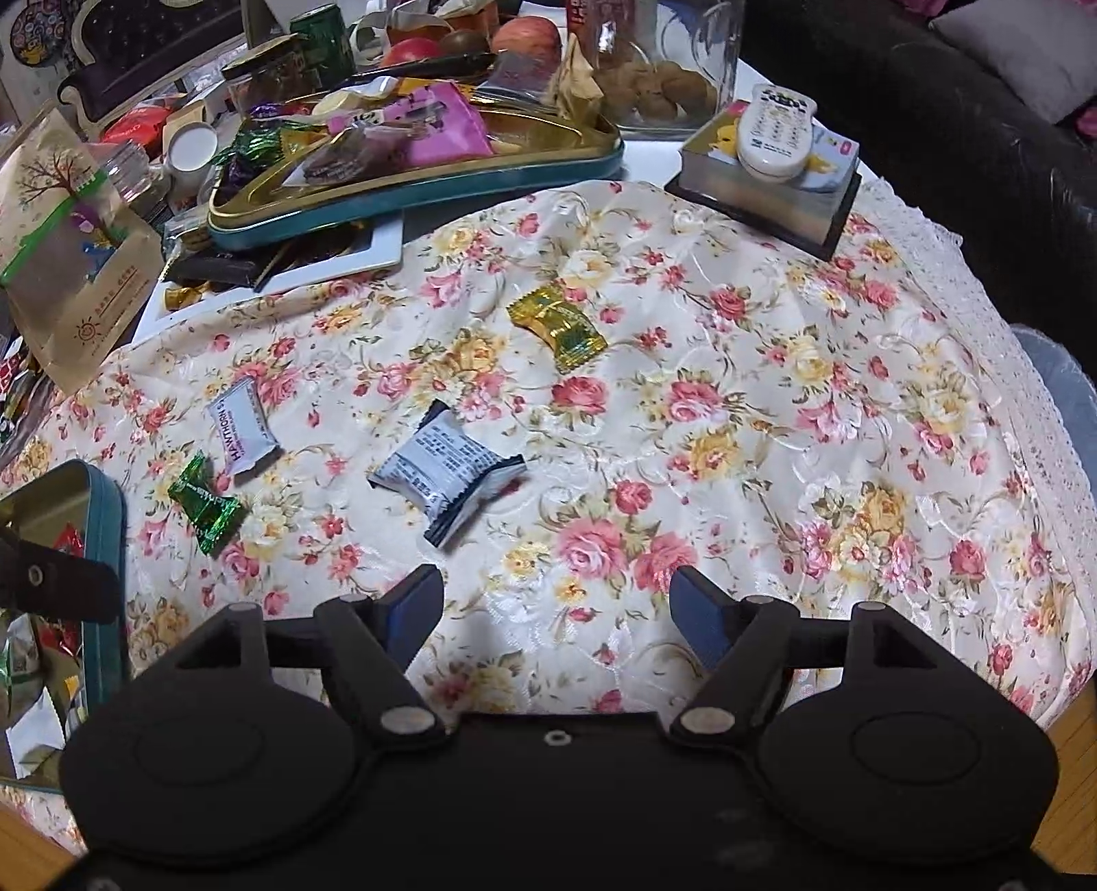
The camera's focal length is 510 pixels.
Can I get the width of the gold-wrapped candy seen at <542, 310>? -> 2 cm
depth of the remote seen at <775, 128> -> 26 cm
